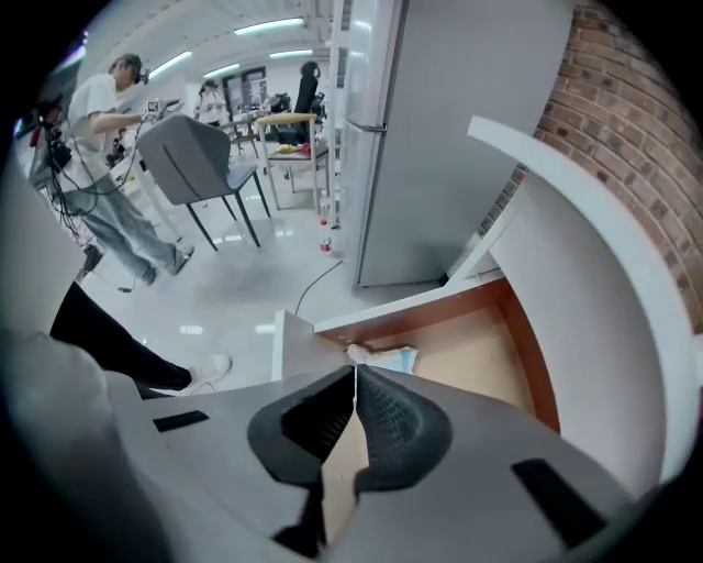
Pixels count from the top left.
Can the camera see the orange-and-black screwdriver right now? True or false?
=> False
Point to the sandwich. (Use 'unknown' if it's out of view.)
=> unknown
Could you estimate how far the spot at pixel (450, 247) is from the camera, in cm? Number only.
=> 76.5
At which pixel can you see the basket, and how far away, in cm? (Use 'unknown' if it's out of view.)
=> unknown
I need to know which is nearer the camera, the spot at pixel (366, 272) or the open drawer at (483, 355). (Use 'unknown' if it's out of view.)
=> open drawer at (483, 355)
